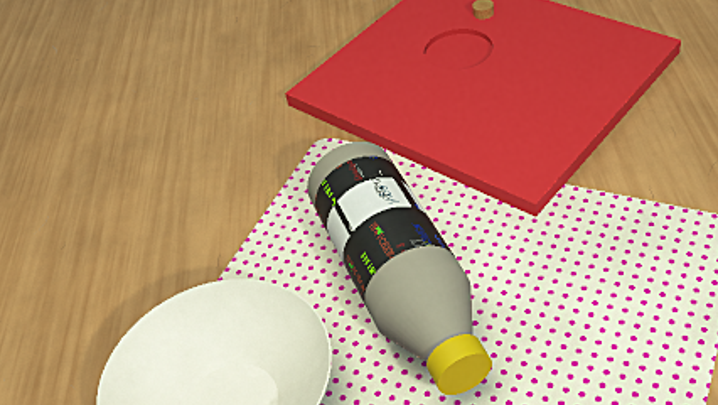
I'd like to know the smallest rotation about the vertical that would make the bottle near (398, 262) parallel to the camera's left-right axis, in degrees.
69
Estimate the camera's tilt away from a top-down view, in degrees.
46
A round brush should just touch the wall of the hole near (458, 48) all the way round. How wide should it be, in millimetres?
52
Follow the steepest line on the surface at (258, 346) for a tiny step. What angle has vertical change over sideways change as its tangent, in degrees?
40
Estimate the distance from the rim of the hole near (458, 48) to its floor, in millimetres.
5
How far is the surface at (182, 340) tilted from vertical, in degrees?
48
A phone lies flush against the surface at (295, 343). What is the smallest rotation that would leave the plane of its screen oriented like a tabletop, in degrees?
42
